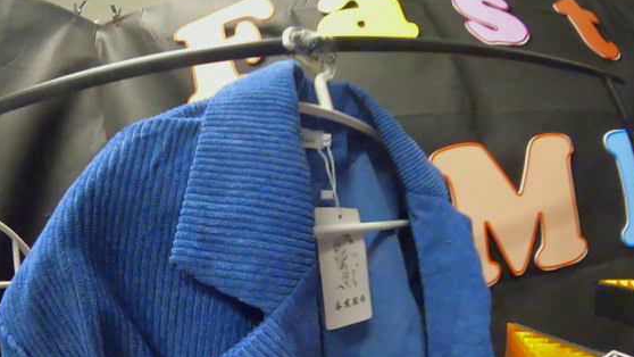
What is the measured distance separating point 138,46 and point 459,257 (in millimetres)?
947

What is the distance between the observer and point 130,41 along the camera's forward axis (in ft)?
2.800

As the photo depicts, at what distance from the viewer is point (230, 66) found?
0.765m

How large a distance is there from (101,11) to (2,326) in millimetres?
1175

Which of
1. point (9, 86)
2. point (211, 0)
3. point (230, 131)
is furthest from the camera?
point (211, 0)

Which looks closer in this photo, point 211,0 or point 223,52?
point 223,52

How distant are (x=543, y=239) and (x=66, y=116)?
1.022 meters

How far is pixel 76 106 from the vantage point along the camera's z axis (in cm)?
69.3

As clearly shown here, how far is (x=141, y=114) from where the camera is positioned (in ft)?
2.459

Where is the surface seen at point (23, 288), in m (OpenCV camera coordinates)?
(-0.101, 0.040, 0.090)

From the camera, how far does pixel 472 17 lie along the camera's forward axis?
76.7cm

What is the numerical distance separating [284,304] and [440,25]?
2.798 feet

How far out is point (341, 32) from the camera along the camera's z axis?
76.5 cm

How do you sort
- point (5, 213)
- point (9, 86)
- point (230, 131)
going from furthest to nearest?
point (9, 86) → point (5, 213) → point (230, 131)

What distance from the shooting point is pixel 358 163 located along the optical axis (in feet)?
0.942

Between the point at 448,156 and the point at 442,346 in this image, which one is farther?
the point at 448,156

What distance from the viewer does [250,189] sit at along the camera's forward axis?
13.7cm

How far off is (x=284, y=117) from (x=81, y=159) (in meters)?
0.673

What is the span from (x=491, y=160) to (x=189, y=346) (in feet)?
2.151

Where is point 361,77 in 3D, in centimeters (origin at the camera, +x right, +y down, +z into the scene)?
(9.9, -23.4, 72.1)

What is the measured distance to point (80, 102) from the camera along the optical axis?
70.3cm

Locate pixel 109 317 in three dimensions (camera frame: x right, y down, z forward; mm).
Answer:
(-69, 52, 99)
